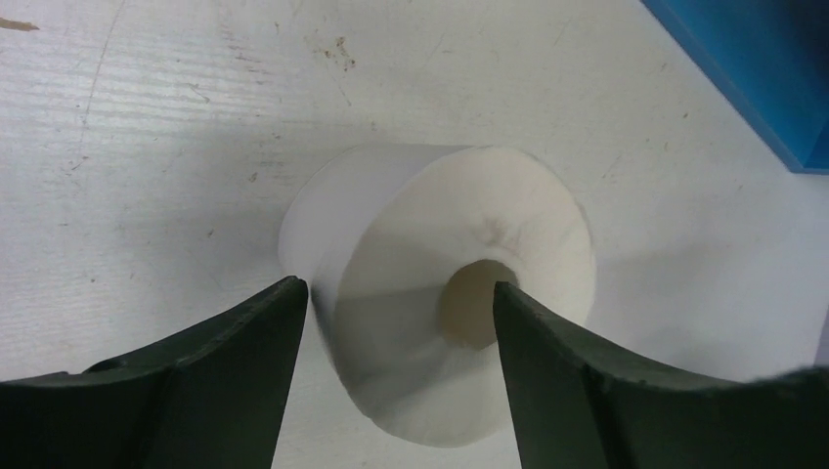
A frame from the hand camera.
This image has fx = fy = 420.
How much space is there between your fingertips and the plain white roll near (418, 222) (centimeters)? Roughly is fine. 3
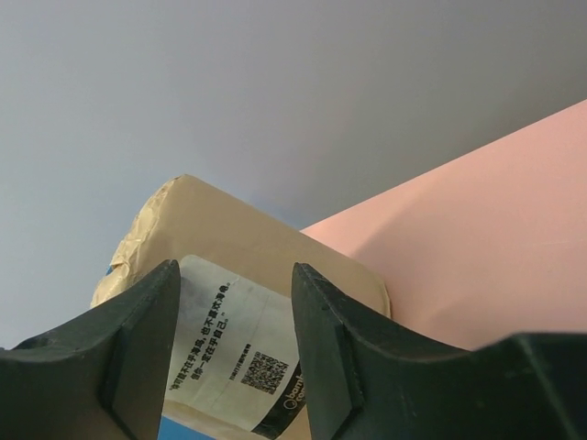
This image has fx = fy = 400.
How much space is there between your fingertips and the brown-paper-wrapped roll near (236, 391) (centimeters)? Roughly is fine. 5
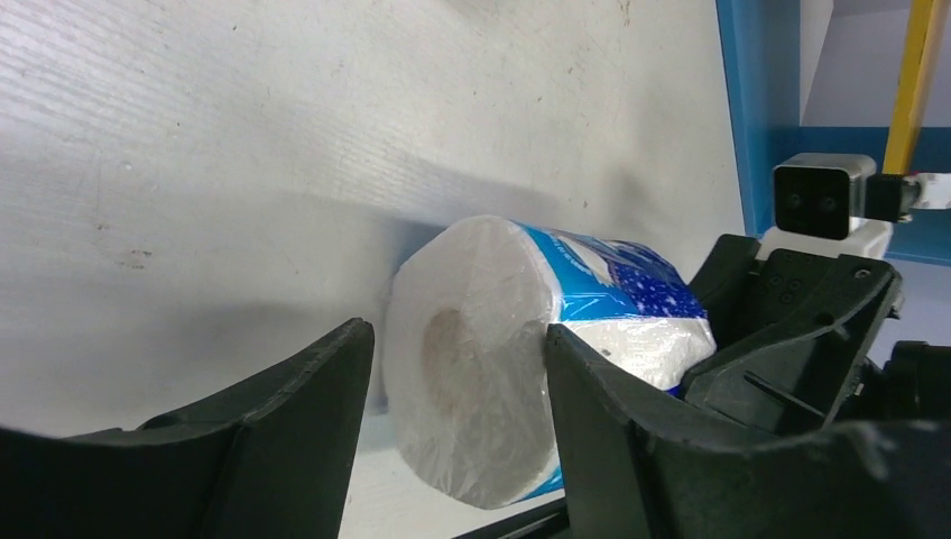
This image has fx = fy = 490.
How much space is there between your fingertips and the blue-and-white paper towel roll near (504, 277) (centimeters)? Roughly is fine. 2
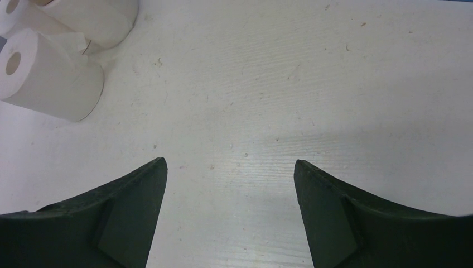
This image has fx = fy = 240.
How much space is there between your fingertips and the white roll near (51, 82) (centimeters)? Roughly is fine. 32
